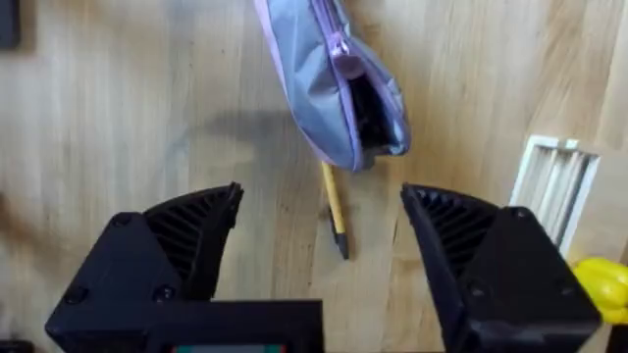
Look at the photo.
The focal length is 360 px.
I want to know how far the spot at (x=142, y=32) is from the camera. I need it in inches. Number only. 13.4
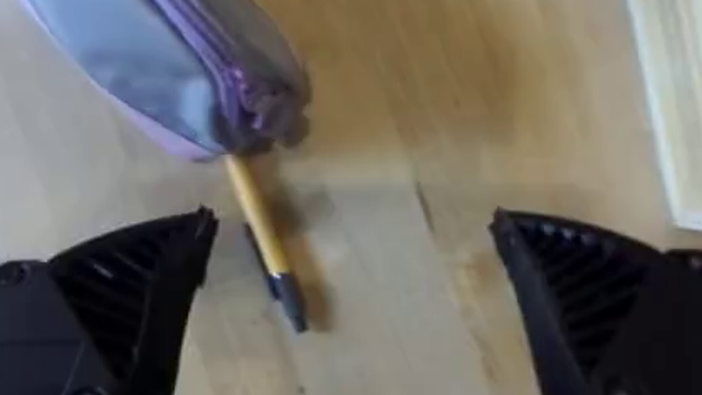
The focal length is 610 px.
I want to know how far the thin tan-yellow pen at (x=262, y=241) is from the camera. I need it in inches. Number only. 12.4
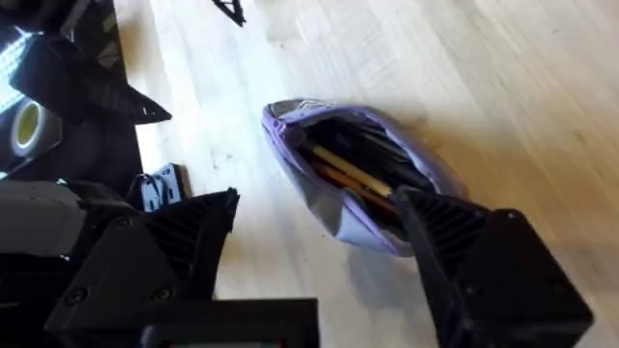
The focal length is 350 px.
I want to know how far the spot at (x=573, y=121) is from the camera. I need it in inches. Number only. 11.9
